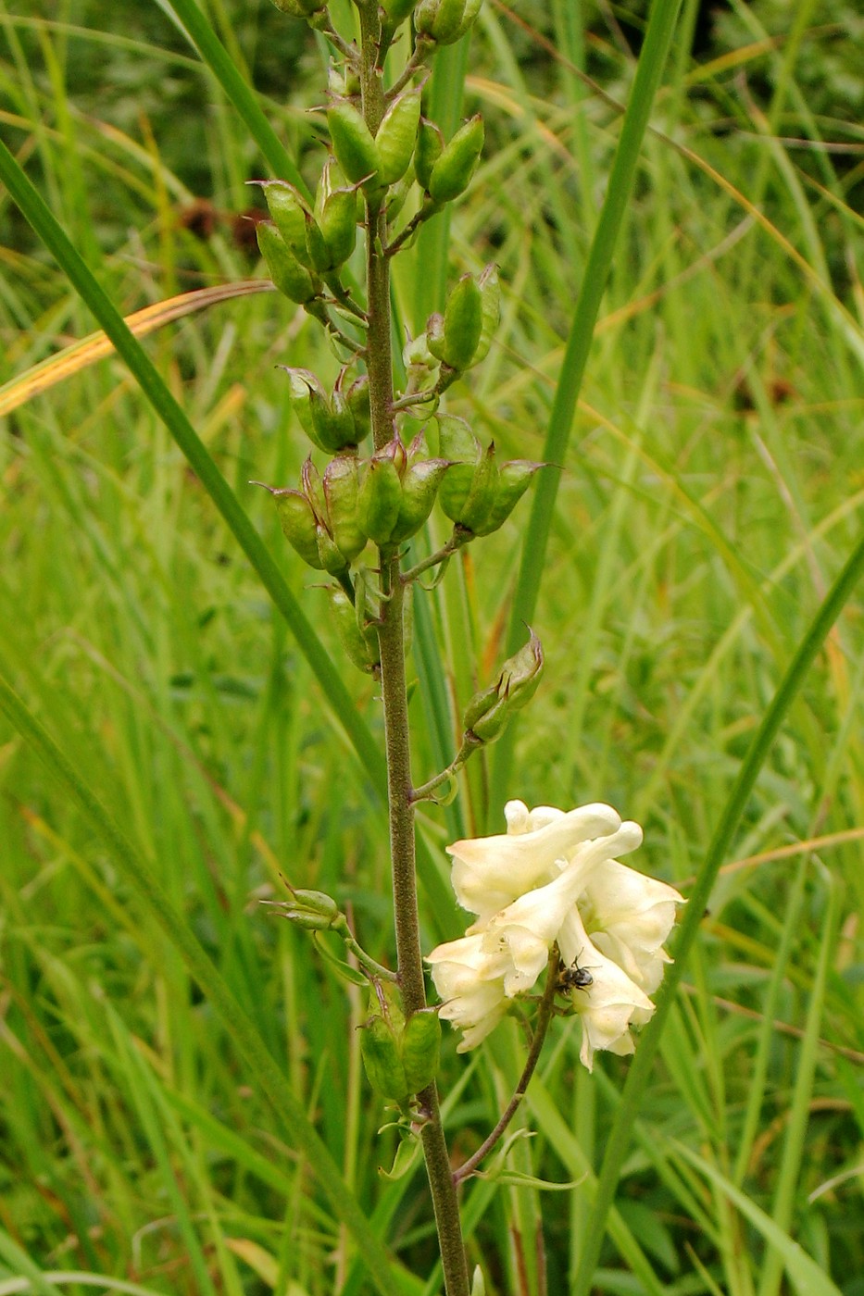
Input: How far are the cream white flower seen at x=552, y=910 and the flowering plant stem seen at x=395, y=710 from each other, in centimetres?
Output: 3.3 cm
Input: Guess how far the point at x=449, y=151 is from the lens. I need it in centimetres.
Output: 24.7 cm
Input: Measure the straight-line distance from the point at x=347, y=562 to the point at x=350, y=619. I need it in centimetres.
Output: 0.8 cm
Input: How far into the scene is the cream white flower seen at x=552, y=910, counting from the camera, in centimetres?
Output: 25.1 cm
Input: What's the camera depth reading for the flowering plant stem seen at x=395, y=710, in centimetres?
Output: 24.8 cm
